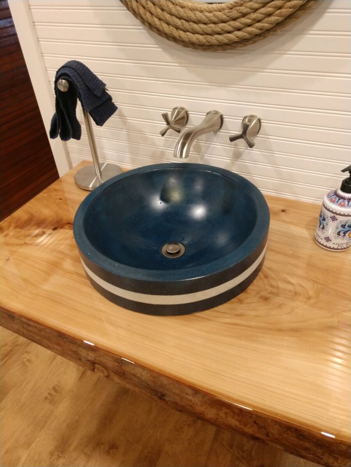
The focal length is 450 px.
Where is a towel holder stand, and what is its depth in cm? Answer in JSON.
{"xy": [96, 169], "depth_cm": 118.7}
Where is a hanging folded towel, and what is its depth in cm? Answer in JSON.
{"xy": [86, 97], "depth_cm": 103.0}
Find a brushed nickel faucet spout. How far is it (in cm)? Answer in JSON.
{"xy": [196, 132], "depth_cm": 99.1}
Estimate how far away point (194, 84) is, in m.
1.062
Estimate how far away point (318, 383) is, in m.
0.770
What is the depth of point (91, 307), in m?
0.900
